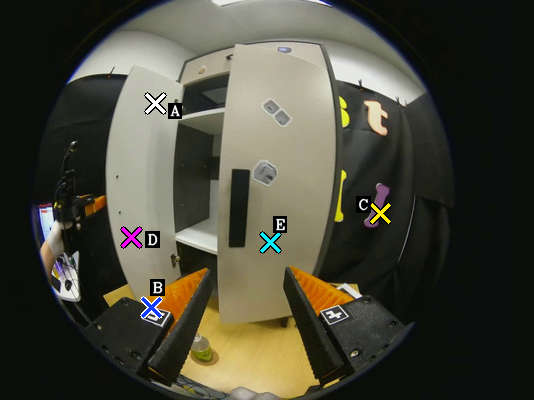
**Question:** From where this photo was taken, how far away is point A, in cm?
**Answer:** about 34.1 cm

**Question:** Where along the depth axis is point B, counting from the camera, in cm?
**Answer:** about 5.7 cm

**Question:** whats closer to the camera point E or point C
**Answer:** point E

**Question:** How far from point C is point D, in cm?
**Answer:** about 118.2 cm

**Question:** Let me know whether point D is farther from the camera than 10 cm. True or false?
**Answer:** true

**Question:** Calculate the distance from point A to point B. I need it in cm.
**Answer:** about 58.2 cm

